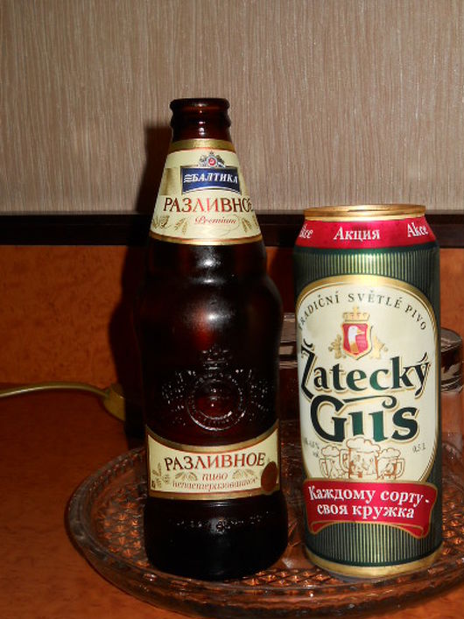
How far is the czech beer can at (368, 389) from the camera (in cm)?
42.3
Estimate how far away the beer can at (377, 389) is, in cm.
42.3
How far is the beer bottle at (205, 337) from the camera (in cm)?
42.1
